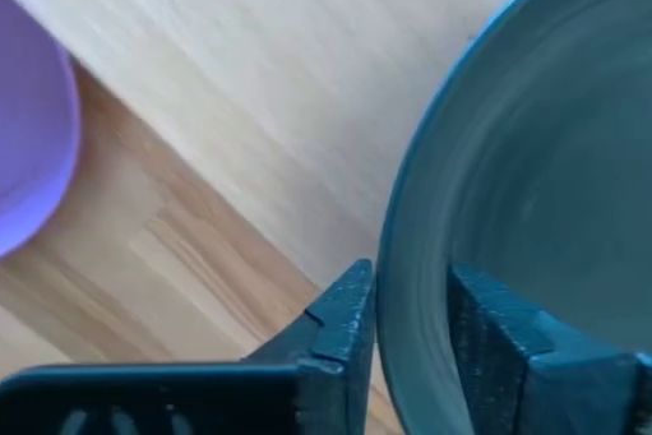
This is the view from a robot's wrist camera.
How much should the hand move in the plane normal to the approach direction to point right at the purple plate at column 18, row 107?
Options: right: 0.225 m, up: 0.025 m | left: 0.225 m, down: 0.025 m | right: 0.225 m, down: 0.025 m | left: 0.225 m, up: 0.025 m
left: 0.225 m, up: 0.025 m
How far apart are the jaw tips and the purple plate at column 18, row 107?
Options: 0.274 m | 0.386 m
0.274 m
